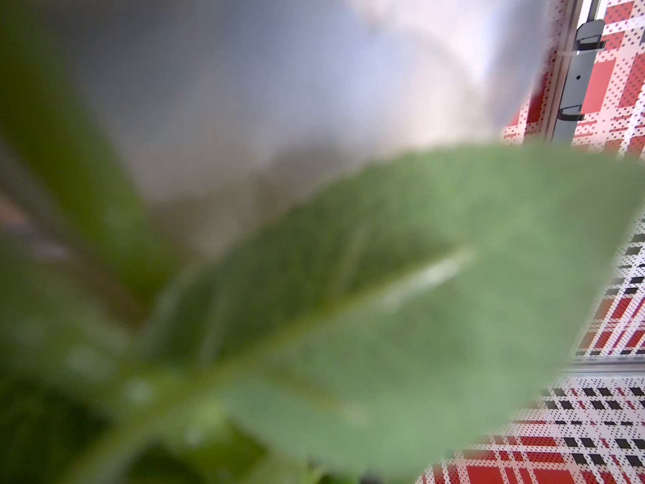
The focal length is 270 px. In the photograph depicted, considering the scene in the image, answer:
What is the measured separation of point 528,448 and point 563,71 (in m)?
0.774

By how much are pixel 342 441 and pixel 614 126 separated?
0.625m

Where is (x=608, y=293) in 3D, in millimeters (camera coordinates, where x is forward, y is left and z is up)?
(626, -649, -110)

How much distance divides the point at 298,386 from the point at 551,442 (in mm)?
926

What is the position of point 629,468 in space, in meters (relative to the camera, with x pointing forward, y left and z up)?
(0.615, -0.681, -0.471)

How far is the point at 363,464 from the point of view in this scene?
78 mm

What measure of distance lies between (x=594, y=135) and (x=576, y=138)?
2.3cm

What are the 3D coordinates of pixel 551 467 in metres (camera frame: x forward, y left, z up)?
(0.640, -0.531, -0.490)

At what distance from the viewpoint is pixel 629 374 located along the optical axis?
74.1 centimetres

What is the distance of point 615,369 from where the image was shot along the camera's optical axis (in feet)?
2.467

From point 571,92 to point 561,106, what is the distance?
0.018 metres

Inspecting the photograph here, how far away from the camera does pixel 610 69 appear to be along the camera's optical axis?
39.3 cm

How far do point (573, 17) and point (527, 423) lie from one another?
82.2cm

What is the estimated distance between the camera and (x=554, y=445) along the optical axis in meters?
0.669

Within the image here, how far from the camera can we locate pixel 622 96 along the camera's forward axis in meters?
0.410

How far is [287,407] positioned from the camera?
74 mm

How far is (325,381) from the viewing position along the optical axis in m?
0.080

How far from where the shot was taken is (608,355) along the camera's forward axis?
745 millimetres
